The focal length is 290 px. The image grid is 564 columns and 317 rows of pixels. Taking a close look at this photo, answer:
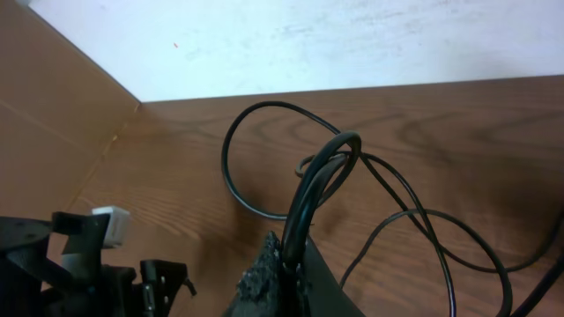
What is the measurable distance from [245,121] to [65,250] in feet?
1.36

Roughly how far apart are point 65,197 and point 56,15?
45.4cm

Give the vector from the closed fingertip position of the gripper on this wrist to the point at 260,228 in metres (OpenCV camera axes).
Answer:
(-0.031, 0.082, 0.374)

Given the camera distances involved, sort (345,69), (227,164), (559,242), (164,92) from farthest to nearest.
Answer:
(164,92) > (227,164) > (345,69) > (559,242)

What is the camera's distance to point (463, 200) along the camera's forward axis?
0.36m

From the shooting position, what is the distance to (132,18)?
22.95 inches

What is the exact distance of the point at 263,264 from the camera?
78mm

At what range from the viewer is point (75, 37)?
71.3 centimetres

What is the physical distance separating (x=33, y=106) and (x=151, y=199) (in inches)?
15.15

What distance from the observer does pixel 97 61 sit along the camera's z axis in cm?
77.7

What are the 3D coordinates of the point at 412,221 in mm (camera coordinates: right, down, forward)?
(175, 85, 373)

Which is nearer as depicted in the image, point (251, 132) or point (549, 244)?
point (549, 244)

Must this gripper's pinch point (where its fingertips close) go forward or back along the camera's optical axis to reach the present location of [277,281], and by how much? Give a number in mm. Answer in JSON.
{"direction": "back", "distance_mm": 26}

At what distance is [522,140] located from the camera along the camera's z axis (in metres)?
0.37

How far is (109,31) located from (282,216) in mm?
579

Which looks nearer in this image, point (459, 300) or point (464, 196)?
point (459, 300)

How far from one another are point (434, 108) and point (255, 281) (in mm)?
467

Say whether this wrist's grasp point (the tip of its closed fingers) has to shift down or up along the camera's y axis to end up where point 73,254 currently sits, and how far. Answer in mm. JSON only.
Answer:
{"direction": "down", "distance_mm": 59}

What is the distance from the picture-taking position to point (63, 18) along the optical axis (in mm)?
665

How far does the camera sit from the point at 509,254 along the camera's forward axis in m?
0.31

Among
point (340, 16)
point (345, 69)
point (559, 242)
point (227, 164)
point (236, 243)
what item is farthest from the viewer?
point (227, 164)

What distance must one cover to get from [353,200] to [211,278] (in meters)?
0.26

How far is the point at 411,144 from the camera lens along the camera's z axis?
0.43 m

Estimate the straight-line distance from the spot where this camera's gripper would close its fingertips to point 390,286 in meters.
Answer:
0.31

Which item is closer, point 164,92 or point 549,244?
point 549,244

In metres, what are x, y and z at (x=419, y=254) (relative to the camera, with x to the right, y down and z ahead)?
(0.173, 0.121, 0.350)

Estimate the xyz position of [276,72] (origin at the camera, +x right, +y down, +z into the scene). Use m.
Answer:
(-0.006, -0.172, 0.582)
